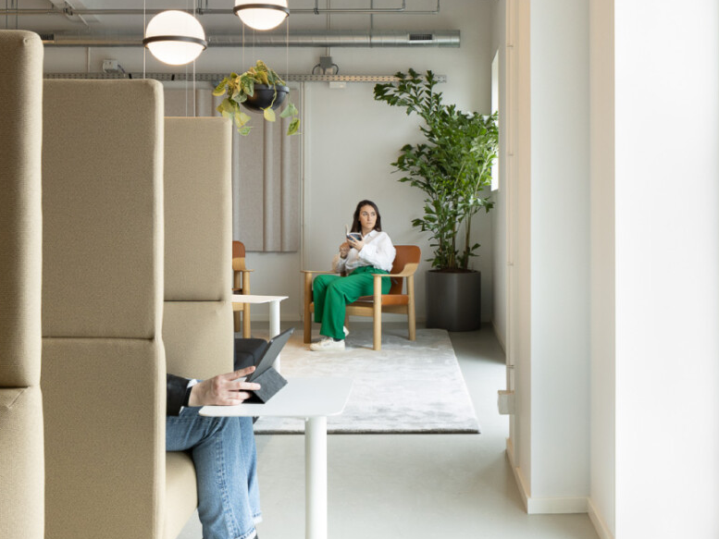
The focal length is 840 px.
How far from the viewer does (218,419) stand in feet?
6.68

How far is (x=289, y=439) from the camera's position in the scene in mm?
4054

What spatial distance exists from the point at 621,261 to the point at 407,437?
1.90 metres

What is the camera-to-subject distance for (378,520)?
287 cm

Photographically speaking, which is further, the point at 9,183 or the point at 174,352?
the point at 174,352

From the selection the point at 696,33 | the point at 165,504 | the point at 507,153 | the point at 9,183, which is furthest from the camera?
the point at 507,153

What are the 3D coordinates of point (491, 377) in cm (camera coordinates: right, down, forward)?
(90, 74, 560)

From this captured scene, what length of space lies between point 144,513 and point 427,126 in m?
7.17

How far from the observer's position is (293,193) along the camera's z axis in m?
8.99

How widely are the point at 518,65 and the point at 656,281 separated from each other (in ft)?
4.27

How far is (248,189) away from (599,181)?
6670 mm

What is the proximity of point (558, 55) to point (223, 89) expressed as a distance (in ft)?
3.86

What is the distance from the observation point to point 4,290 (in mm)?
1204

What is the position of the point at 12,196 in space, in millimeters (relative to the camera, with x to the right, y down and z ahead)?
(-481, -101, 1207)

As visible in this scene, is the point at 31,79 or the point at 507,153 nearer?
the point at 31,79

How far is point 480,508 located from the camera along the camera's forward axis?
9.66 ft

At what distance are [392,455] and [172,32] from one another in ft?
9.75

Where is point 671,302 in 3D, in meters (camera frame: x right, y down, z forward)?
(0.91, 0.10, 2.37)

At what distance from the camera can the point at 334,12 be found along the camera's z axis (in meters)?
8.67

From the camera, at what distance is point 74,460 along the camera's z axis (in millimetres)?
1831

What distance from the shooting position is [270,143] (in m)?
8.97

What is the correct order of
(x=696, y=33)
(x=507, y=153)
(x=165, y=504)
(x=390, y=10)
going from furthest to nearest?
(x=390, y=10), (x=507, y=153), (x=696, y=33), (x=165, y=504)

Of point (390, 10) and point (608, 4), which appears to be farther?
point (390, 10)
